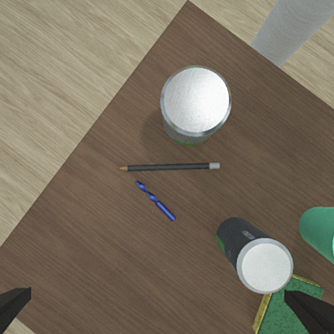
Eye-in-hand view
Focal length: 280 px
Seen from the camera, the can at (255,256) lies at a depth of 0.267 metres.
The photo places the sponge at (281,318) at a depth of 0.371 metres.
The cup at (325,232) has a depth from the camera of 0.315 metres.
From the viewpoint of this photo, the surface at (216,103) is 0.294 metres away.
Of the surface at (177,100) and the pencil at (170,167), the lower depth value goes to the surface at (177,100).
